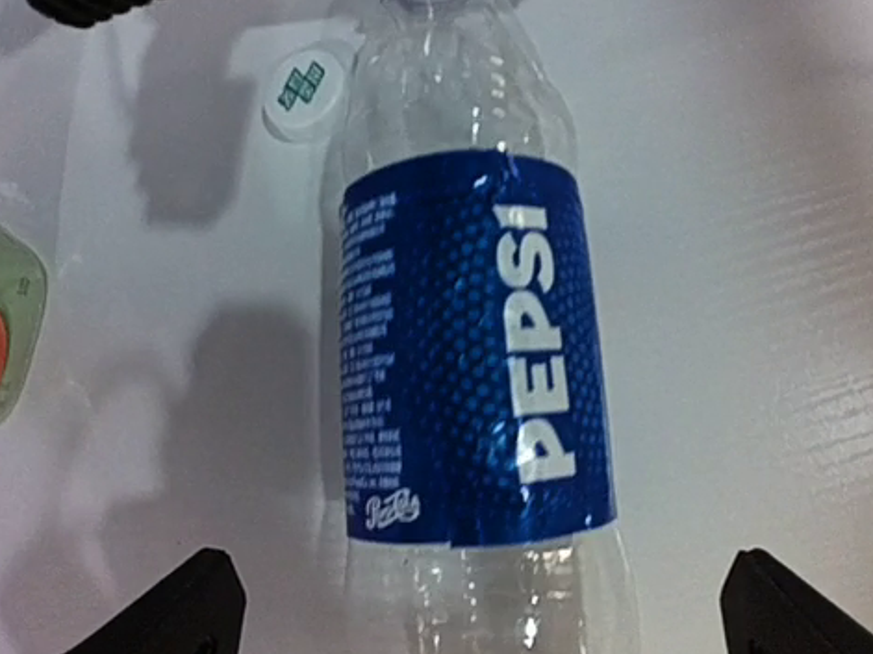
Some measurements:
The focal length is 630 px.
wondering how long the blue label @ (x=469, y=332) is
(Unit: cm) 7.6 cm
Please work out how wide the blue label @ (x=469, y=332) is. (Unit: cm) 5.3 cm
checking depth order, the bottle @ (x=477, y=541) or the white cap @ (x=304, y=91) nearer the camera? the bottle
